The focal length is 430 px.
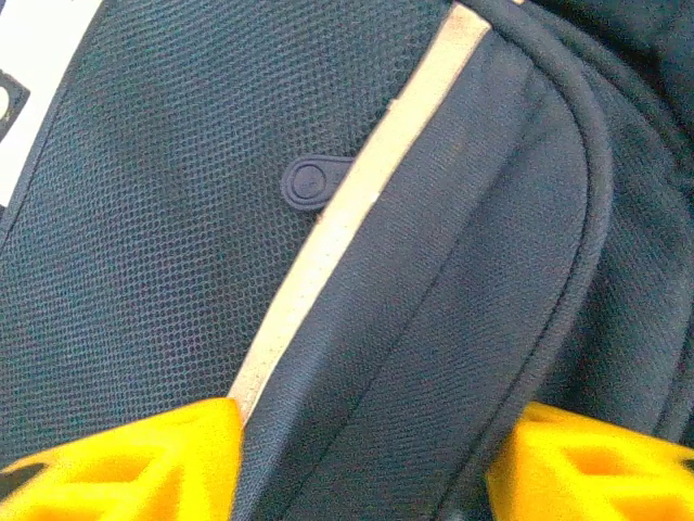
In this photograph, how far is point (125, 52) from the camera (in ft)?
0.362

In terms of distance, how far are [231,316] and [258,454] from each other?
0.030 m

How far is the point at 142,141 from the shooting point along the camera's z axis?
4.24 inches

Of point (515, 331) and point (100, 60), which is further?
point (100, 60)

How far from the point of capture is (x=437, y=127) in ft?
0.323

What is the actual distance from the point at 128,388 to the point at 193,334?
24 millimetres

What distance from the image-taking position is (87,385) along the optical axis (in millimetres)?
109

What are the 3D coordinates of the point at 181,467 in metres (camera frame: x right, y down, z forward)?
(-0.027, 0.032, 0.066)

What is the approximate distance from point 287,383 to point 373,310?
23 mm

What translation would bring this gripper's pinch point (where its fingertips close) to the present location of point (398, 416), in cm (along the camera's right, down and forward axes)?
(0.8, -0.5, -1.0)

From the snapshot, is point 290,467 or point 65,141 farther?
point 65,141

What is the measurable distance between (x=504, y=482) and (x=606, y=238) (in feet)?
0.169

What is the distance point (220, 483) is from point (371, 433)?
0.031m

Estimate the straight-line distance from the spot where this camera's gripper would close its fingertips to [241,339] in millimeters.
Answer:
31

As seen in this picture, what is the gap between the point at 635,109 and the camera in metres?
0.089

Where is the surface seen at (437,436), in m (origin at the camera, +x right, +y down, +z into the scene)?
(0.016, 0.033, 0.079)

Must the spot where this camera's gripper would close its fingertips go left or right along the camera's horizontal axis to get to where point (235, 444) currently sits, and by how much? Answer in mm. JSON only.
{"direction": "left", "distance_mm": 26}

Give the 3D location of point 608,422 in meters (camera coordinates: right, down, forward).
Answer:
(0.049, 0.031, 0.081)

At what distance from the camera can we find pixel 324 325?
84mm

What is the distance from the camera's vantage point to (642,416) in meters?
0.079

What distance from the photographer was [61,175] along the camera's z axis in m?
0.118

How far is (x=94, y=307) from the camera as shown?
0.110 m

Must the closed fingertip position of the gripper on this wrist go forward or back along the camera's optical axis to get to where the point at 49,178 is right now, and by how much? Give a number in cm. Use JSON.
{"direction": "forward", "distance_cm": 2.7}

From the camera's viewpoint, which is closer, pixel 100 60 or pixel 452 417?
pixel 452 417

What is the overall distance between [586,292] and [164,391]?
9.4 cm
